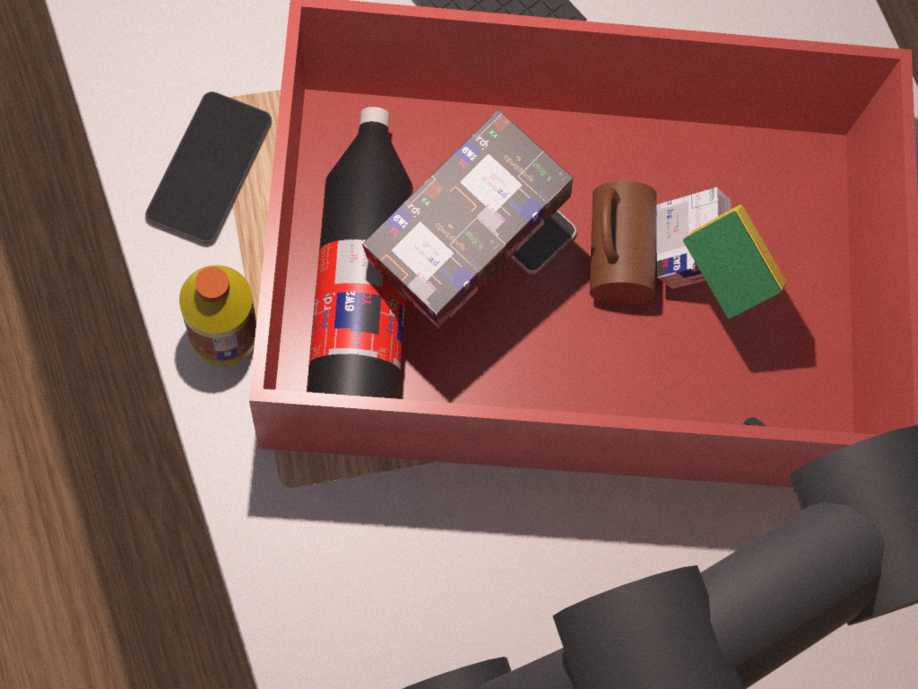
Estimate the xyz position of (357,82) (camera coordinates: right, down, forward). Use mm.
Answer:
(-105, -271, 1583)

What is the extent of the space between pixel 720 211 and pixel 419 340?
32.4cm

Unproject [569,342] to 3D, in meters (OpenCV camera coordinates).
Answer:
(0.111, -0.002, 1.537)

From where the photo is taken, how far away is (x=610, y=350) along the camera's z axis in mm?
1537

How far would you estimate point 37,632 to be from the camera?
7.629ft

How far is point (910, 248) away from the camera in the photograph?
4.636 ft

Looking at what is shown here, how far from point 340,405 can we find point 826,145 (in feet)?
2.088

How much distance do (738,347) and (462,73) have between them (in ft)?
1.295

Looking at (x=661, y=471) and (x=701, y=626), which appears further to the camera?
(x=661, y=471)

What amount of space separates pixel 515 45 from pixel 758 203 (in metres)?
0.315

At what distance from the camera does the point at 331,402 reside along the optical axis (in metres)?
1.326

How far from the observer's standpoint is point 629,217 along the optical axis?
59.59 inches

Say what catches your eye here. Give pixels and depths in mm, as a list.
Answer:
- mug (623, 243): 1505 mm
- sponge (735, 262): 1435 mm

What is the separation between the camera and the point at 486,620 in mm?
1447

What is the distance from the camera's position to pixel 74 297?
8.187 feet

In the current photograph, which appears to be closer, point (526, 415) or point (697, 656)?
point (697, 656)

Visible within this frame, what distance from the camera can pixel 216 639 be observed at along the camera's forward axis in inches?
92.21

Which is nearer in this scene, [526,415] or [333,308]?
[526,415]
